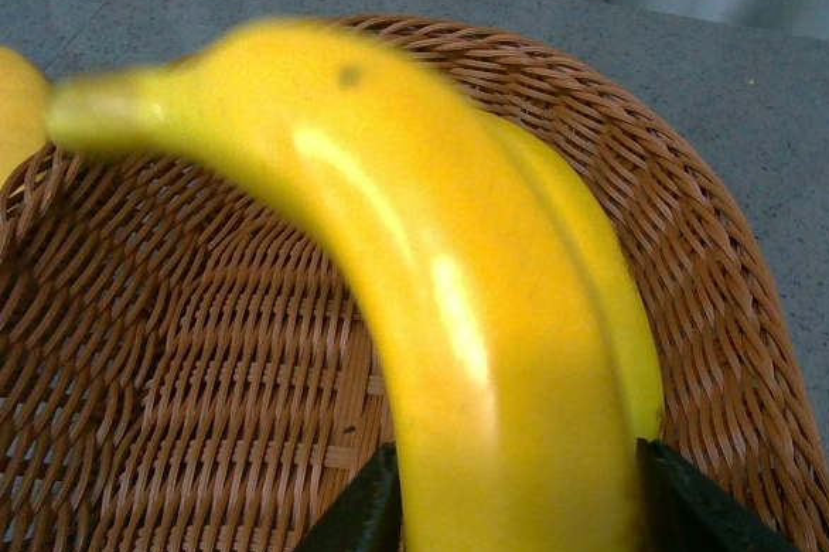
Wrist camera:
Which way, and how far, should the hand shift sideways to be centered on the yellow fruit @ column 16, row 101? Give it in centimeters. 20.1 cm left or so.
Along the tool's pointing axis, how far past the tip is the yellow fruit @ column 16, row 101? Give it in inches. 7.3 in.
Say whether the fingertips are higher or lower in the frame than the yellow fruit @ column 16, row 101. In the frame, the fingertips appear lower than the yellow fruit @ column 16, row 101.
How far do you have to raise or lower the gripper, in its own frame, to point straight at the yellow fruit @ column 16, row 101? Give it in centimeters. Go 3.3 cm up.
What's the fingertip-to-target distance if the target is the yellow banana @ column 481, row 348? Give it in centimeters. The gap is 2.6 cm.
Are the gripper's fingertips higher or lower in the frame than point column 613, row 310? In the frame, the gripper's fingertips appear lower than point column 613, row 310.
